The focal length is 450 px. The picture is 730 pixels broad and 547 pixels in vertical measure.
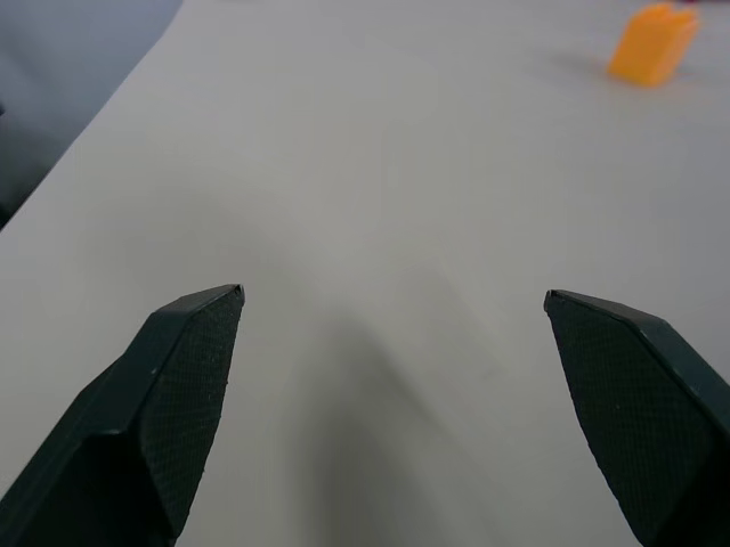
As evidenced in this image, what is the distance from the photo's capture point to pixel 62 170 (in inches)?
8.83

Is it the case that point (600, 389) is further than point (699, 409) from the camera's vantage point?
Yes

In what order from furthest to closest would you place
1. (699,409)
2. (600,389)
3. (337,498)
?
(337,498) > (600,389) > (699,409)

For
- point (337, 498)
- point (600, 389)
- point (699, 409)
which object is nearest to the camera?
point (699, 409)

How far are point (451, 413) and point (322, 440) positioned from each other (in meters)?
0.037

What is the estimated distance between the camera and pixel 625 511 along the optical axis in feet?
0.244

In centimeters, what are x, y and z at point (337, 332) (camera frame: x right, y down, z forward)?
(-0.9, 1.8, 14.6)

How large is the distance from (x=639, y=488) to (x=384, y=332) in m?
0.087

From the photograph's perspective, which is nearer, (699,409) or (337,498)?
(699,409)

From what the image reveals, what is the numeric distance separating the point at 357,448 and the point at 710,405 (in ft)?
0.274

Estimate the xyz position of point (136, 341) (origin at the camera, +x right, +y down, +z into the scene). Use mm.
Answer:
(-35, 10, 69)

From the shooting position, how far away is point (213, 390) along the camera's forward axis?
8.4cm

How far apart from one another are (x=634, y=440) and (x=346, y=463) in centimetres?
7.1

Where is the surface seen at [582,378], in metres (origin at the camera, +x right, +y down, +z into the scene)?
(0.042, 0.020, 0.087)

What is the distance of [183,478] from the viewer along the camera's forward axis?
6.8 cm

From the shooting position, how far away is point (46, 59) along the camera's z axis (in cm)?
82.8

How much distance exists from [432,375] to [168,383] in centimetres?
9.0

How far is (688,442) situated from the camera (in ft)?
0.198

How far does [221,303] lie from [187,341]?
2.0 centimetres

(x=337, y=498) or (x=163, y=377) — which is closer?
(x=163, y=377)

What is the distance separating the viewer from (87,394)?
0.061 meters

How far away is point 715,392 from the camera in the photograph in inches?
2.41

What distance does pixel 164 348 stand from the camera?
0.215ft
